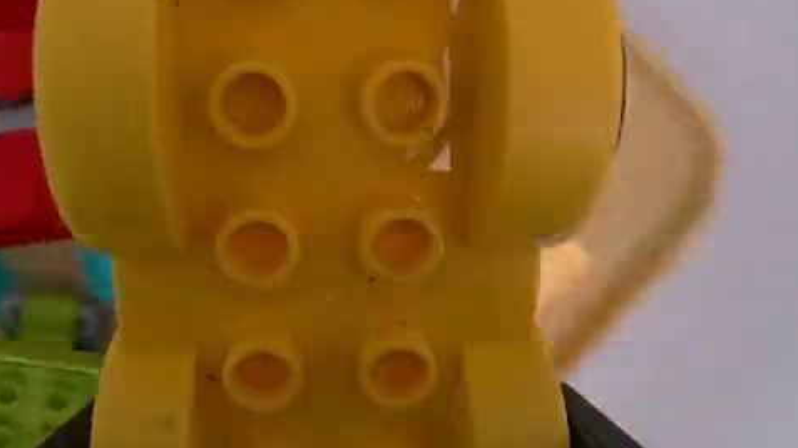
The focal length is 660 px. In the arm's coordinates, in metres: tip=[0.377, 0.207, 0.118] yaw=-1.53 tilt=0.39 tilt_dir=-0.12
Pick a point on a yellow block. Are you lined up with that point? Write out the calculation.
Yellow block: at (330, 402)
Where the gripper would land: (330, 423)
Offset right in the picture ≈ -0.002 m
Offset up in the picture ≈ 0.011 m
Picture right, in the arm's axes = (cos(yaw), sin(yaw)) = (cos(-1.53), sin(-1.53)) = (0.041, -0.999)
Picture up, in the arm's axes = (-sin(yaw), cos(yaw)) = (0.999, 0.041)
Move = offset right × picture right + offset up × picture up = -0.002 × (0.041, -0.999) + 0.011 × (0.999, 0.041) = (0.011, 0.002) m
New position = tip + move = (0.377, 0.207) + (0.011, 0.002) = (0.388, 0.209) m
Distance to move = √(0.011² + 0.002²) = 0.011 m
Lined up (within 0.02 m)? 0.011 < 0.02, so yes
